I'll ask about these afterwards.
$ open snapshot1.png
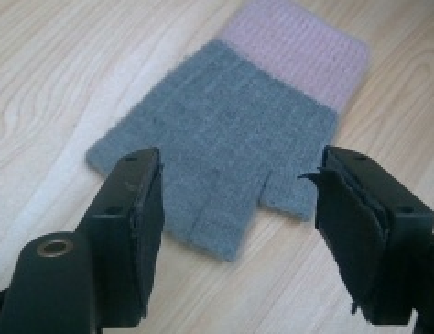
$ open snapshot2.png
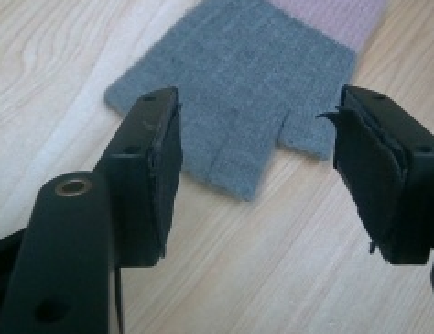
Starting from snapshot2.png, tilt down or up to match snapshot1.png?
Up
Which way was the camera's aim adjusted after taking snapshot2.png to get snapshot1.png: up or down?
Up
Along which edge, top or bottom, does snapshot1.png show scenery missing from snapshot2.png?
Top
